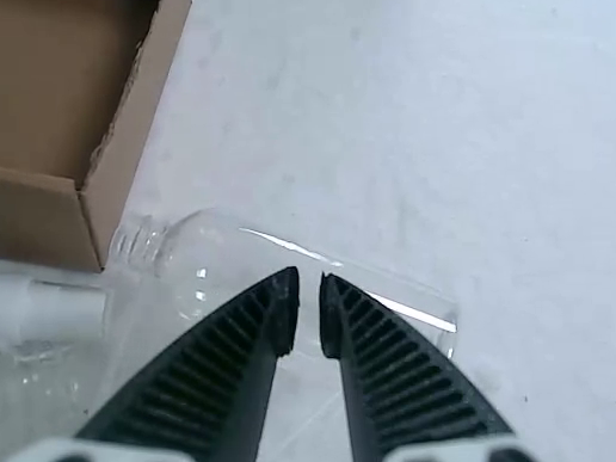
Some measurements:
Distance of the cardboard box @ x=140, y=97 relative to the surface at x=499, y=87, in cm?
Answer:
roughly 18.6 cm
Determine the distance from the surface at x=110, y=6 to the surface at x=37, y=7. Use cm.
Answer:
roughly 3.1 cm
Is the cardboard box @ x=140, y=97 nearer than 10 cm to the camera or not?
Answer:
nope
How far is the surface at x=418, y=321 from me, looking through this camera, in cm?
Answer:
roughly 20.4 cm
